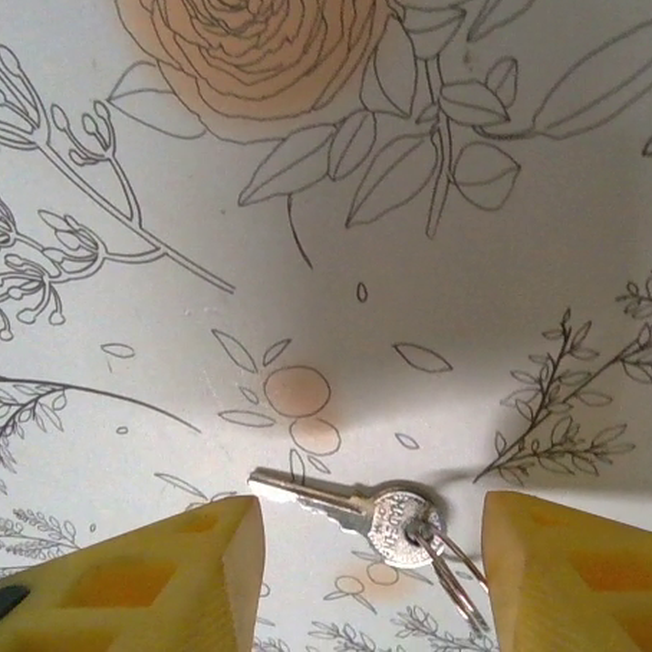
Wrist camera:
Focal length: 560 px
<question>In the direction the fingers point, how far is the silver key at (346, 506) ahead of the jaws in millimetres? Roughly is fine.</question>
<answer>approx. 14 mm</answer>
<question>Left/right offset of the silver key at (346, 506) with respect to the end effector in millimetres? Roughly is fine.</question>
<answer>5 mm left</answer>
